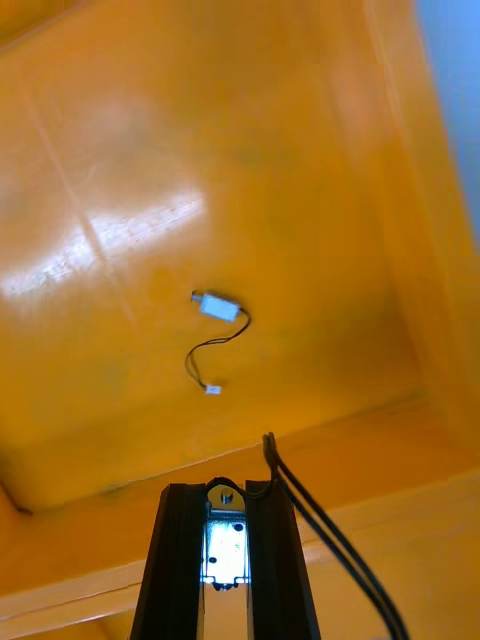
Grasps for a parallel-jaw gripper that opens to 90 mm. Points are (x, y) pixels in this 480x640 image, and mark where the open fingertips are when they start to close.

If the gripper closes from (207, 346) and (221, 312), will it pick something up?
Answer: No

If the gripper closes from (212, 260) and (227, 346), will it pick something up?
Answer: Yes

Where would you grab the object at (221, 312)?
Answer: [[206, 327], [223, 276]]

